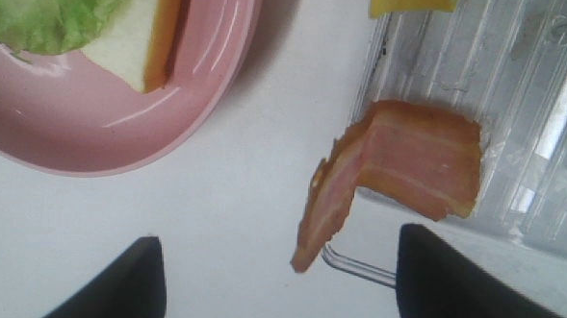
Where does the plate at column 58, row 114 sit, left or right, with respect to the gripper?
left
hmm, the lettuce... left of my hand or right?
left
Forward gap along the gripper's axis between gripper tips and the lettuce, in centimeters? Digits only.
12.4
What is the forward (approach-axis) distance from the jaw tips to the plate at column 58, row 114, in centimeters? Digits only.
14.6
Give the vertical distance between the gripper's pointing direction and the lettuce in the hand-mounted camera view. Report lengths in centimeters. Digits only. Use signs: + is up.
+4.9
